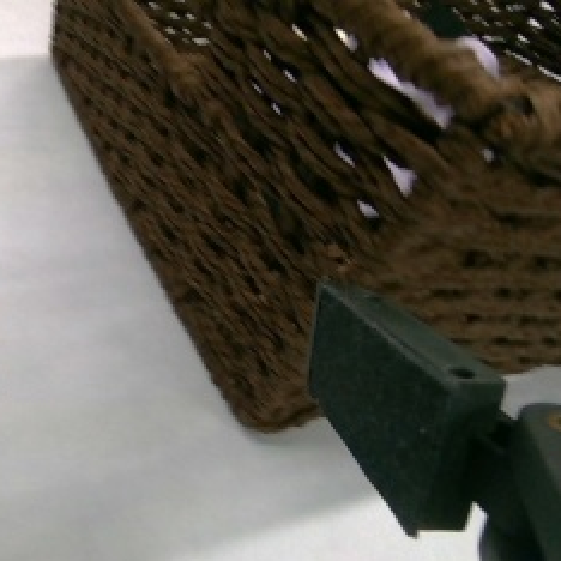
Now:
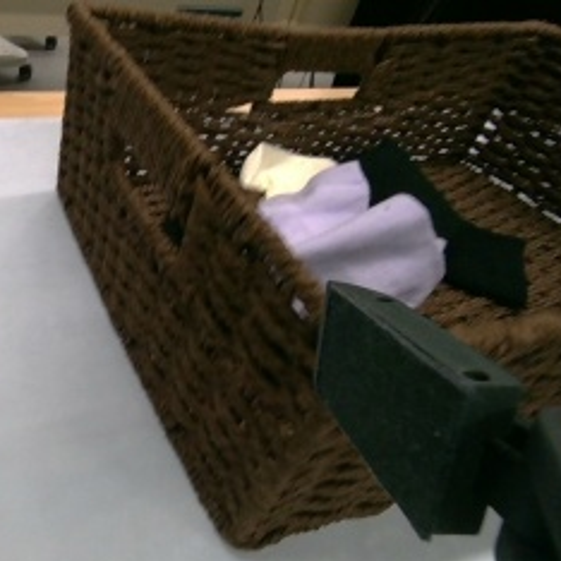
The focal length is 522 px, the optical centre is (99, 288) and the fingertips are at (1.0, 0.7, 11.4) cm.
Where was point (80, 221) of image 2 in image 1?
[76, 79]
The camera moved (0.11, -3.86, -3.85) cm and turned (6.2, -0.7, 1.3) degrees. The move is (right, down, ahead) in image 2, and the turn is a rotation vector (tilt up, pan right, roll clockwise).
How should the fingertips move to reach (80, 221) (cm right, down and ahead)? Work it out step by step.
Same point in image 1: (76, 79)
Lens distortion: small
Corrected for the turn = (76, 79) rotated by (-6.2, 0.7, -1.3) degrees = (79, 143)
Shift in y = 143 - 221 = -78 px
Pixels from centre = 143 - 288 = -145 px
Depth = (focal length * move down - pixels from centre * move ahead) / shift = (522 * (-3.86) - (-145) * (-3.85)) / (-78) = (-2014.92 - 558.25) / (-78) = -2573.17 / (-78) = 33.0 cm
Right of the camera = (x - centre x) * depth / focal length = (80 - 99) * 33.0 / 522 = -1.2 cm
Down from the camera = (y - centre y) * depth / focal length = (221 - 288) * 33.0 / 522 = -4.2 cm
From the fingertips = (right, down, depth) - fingertips = (-1.2, -4.2, 33.0) - (1.0, 0.7, 11.4) = (-2.2, -4.9, 21.6) cm
Between the fingers? no
